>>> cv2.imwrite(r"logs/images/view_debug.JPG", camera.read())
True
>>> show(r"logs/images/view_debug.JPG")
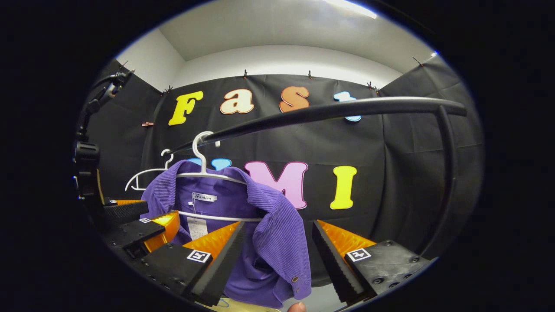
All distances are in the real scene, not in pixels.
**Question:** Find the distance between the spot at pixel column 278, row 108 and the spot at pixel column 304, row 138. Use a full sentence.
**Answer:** The spot at pixel column 304, row 138 lies at a distance from the spot at pixel column 278, row 108 of about 27.6 centimetres.

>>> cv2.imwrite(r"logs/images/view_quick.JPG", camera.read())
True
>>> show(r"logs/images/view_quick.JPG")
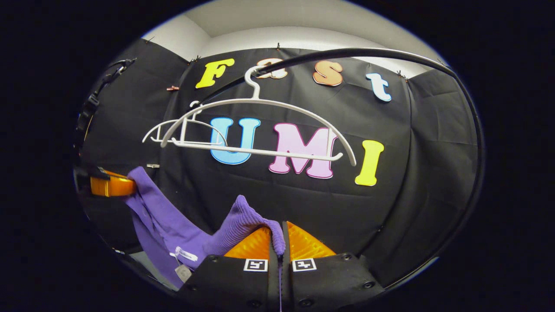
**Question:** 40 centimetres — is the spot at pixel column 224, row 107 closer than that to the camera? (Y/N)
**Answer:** N.

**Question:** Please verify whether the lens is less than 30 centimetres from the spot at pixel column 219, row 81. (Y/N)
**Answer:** N.

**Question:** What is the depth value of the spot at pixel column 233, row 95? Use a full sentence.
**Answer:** The distance from the camera to the spot at pixel column 233, row 95 is 76.6 centimetres.

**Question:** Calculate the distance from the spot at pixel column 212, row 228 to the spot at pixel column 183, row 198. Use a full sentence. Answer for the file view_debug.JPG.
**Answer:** The spot at pixel column 212, row 228 and the spot at pixel column 183, row 198 are 9.8 centimetres apart.

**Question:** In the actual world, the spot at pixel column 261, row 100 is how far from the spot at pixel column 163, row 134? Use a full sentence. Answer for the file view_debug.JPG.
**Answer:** The spot at pixel column 163, row 134 lies at a distance from the spot at pixel column 261, row 100 of about 81.3 centimetres.

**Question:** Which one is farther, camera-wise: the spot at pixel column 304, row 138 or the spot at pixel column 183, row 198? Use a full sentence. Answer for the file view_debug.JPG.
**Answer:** Of the spot at pixel column 304, row 138 and the spot at pixel column 183, row 198, the more distant from the viewpoint is the spot at pixel column 304, row 138.

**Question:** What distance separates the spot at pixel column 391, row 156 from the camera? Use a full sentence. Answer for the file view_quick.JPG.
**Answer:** The estimated depth of the spot at pixel column 391, row 156 from the camera is 70.0 centimetres.

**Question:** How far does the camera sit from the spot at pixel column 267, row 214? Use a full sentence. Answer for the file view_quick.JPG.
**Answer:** Looking through the camera, the spot at pixel column 267, row 214 is about 77.7 centimetres away.

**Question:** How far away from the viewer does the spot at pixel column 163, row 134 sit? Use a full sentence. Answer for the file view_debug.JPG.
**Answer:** The range from the camera to the spot at pixel column 163, row 134 is 78.7 centimetres.

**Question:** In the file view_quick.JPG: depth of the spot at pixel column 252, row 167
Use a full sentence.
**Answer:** The camera sees the spot at pixel column 252, row 167 at a depth of 76.5 centimetres.

